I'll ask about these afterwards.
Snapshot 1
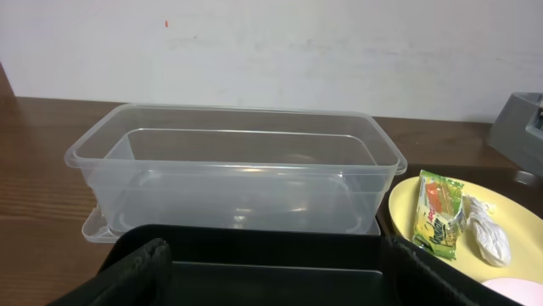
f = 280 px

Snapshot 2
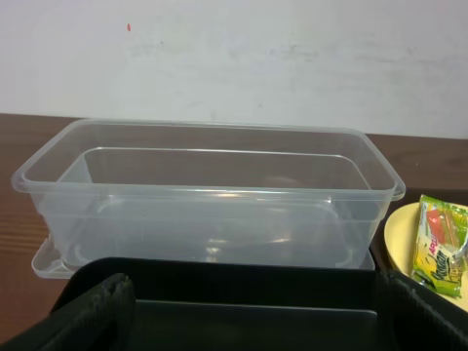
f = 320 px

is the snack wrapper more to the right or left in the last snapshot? right
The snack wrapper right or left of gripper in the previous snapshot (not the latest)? right
